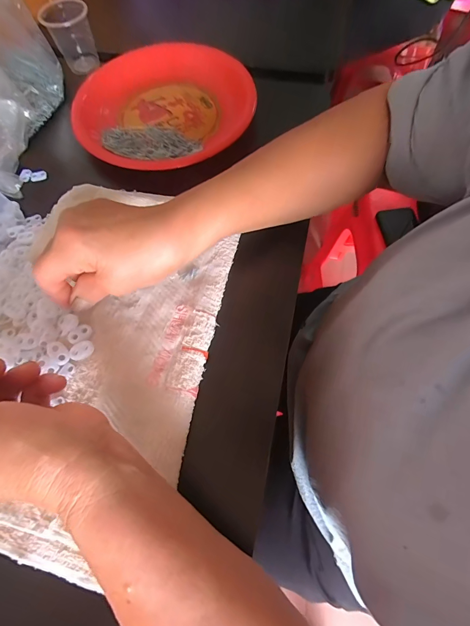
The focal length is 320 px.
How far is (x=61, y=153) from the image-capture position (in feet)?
1.488

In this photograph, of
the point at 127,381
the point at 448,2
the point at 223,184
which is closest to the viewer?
the point at 223,184

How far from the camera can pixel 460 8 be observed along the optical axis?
1.220m

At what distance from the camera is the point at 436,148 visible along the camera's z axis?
231mm

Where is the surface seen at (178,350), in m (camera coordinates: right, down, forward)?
(-0.051, 0.034, 0.287)

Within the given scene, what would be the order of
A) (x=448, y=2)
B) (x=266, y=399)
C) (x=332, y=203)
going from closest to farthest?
(x=332, y=203)
(x=266, y=399)
(x=448, y=2)

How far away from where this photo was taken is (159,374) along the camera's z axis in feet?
0.927

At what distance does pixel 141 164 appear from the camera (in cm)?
36.4

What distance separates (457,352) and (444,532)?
0.320 feet

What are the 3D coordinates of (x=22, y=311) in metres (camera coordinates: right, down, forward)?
(-0.200, -0.002, 0.299)

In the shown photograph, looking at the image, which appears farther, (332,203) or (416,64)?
(416,64)

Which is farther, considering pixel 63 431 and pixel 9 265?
pixel 9 265

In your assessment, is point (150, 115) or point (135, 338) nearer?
point (135, 338)

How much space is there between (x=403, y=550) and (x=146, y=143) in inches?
18.06

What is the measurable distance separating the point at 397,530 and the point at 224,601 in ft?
0.358

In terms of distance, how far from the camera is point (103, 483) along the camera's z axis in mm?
180

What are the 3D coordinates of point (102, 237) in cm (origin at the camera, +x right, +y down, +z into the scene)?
(-8.9, -5.1, 21.4)

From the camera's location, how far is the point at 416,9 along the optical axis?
87.2 cm

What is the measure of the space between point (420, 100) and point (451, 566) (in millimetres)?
301

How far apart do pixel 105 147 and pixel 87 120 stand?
0.040m

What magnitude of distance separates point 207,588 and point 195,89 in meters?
0.527

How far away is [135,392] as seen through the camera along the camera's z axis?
0.278 meters

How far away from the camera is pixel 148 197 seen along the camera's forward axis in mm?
360
